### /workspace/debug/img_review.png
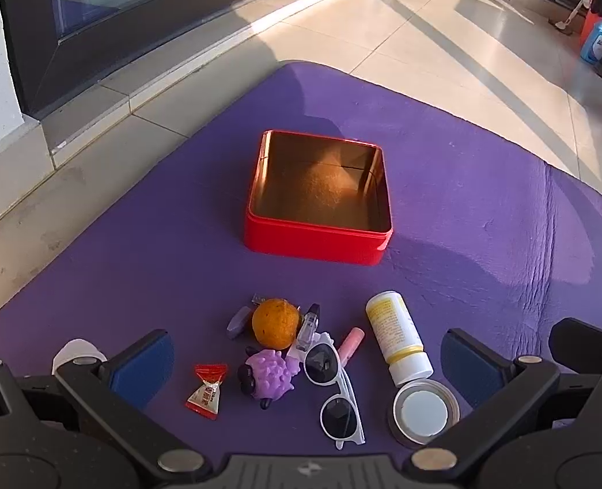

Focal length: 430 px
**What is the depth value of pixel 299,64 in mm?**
912 mm

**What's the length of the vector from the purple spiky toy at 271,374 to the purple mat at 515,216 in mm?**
512 mm

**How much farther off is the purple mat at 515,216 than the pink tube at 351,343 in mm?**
201 mm

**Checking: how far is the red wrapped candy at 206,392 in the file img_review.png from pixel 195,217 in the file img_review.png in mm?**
258 mm

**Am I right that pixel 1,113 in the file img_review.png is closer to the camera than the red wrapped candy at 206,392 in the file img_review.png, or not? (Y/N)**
N

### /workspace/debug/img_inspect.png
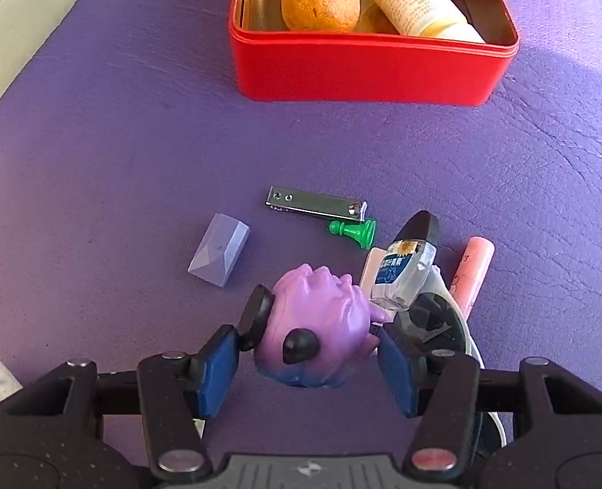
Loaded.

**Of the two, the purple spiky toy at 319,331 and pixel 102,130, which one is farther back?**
pixel 102,130

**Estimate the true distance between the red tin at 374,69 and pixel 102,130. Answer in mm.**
188 mm

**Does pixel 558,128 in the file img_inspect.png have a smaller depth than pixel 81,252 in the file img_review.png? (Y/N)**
Y

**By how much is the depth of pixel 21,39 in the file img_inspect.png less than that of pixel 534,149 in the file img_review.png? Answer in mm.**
546 mm

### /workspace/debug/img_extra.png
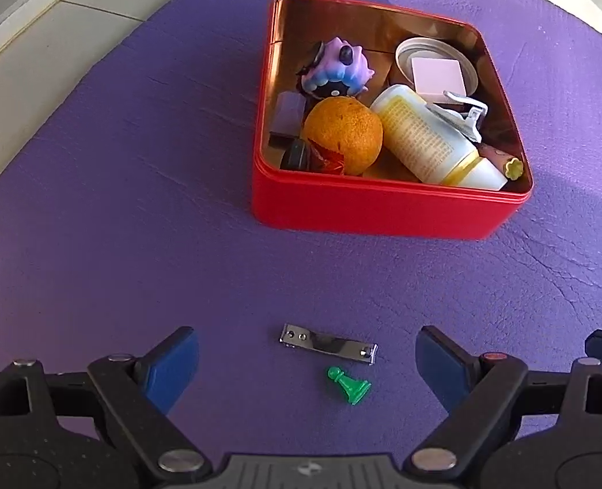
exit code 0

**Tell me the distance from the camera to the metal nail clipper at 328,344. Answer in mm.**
251 mm

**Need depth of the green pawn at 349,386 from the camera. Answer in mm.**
240 mm

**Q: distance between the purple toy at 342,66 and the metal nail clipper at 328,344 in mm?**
187 mm

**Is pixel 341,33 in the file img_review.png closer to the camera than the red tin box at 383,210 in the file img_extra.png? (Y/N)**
N

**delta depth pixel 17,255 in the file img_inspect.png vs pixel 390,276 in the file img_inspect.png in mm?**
37 mm

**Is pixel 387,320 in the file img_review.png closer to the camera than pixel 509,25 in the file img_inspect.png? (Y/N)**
N

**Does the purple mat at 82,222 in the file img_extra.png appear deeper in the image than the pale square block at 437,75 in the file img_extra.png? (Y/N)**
N

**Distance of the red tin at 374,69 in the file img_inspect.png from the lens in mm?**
248 mm

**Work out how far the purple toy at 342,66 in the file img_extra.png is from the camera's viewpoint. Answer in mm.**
284 mm

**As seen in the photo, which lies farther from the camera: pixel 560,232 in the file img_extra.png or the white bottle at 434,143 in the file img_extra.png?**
pixel 560,232 in the file img_extra.png

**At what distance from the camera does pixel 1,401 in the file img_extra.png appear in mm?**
73 mm

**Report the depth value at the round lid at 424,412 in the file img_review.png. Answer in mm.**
426 mm

